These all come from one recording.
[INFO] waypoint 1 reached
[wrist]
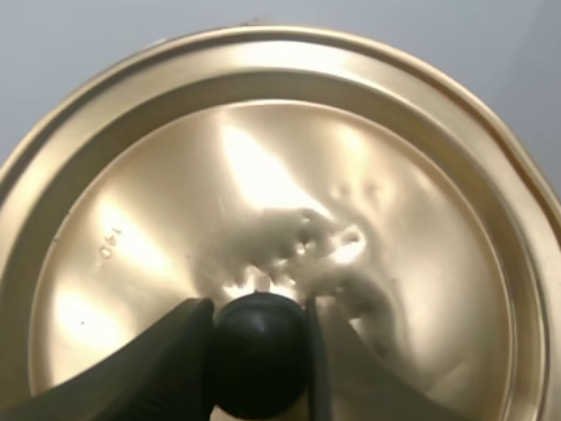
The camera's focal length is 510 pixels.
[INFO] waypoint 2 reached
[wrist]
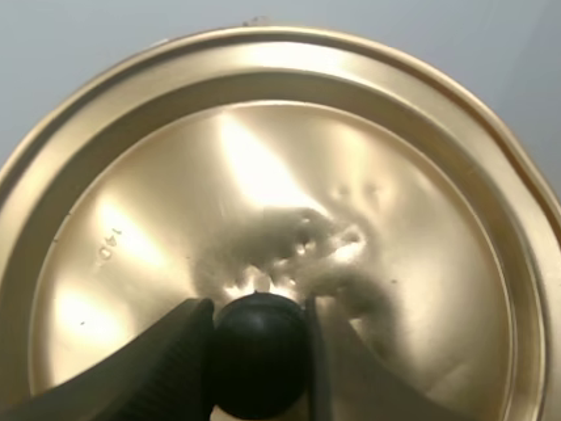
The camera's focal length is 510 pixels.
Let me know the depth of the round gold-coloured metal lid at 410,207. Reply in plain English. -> From the lens, the round gold-coloured metal lid at 410,207 is about 143 millimetres away.
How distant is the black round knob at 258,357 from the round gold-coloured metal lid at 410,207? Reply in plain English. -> Measured point to point, the round gold-coloured metal lid at 410,207 and the black round knob at 258,357 are 59 millimetres apart.
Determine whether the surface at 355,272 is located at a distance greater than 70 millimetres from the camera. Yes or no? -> yes
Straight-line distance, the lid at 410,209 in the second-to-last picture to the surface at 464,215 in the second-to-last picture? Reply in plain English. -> The Euclidean distance from the lid at 410,209 in the second-to-last picture to the surface at 464,215 in the second-to-last picture measures 15 millimetres.
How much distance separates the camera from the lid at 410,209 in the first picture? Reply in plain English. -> As far as I can tell, the lid at 410,209 in the first picture is 143 millimetres from the camera.
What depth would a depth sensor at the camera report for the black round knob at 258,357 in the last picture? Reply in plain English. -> The distance from the camera to the black round knob at 258,357 in the last picture is 119 millimetres.
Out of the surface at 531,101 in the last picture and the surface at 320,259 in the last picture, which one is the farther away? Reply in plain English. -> Checking the surface at 531,101 in the last picture against the surface at 320,259 in the last picture, the farther from the camera turns out to be the surface at 531,101 in the last picture.
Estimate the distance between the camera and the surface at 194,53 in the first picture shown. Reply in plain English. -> The surface at 194,53 in the first picture shown has a depth from the camera of 144 millimetres.
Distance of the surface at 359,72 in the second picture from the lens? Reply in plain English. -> From the lens, the surface at 359,72 in the second picture is about 138 millimetres away.
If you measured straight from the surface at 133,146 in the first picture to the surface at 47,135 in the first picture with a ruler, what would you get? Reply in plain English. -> The actual distance between the surface at 133,146 in the first picture and the surface at 47,135 in the first picture is close to 23 millimetres.
